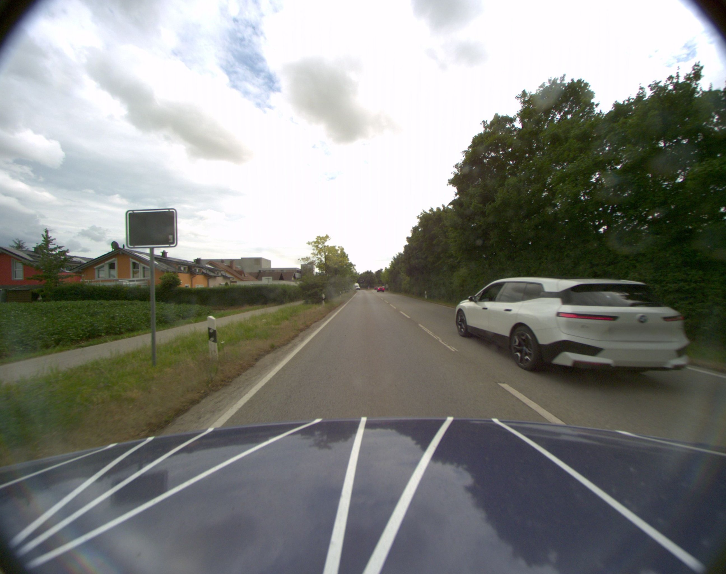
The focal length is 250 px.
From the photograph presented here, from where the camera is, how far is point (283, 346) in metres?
6.92

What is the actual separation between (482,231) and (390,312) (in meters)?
6.60

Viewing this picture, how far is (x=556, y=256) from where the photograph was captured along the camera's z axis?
980 cm

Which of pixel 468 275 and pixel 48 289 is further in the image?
pixel 48 289

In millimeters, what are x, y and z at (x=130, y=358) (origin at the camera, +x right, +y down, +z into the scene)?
(-5868, 1715, 6406)

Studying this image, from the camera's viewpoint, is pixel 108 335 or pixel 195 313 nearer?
pixel 108 335

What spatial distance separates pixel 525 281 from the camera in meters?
11.8

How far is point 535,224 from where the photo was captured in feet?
29.7

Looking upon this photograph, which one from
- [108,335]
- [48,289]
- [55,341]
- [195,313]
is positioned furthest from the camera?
[48,289]

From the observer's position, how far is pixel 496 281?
14087mm

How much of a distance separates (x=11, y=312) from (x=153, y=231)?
19300mm

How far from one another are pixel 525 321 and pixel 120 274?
39.6 metres

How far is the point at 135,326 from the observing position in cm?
1107

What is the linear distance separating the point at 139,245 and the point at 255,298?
2180cm

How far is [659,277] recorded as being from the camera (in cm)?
664

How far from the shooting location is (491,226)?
11841 mm

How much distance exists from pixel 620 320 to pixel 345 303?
21.3m

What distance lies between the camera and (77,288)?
23479 mm

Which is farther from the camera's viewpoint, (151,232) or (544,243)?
(544,243)

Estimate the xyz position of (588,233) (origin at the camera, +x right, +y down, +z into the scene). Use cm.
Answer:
(877, -219, 996)

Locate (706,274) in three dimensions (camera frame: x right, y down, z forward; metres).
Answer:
(8.32, -0.37, 6.20)

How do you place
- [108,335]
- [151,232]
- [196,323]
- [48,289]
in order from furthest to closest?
[48,289]
[196,323]
[108,335]
[151,232]

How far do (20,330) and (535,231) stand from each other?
18512mm
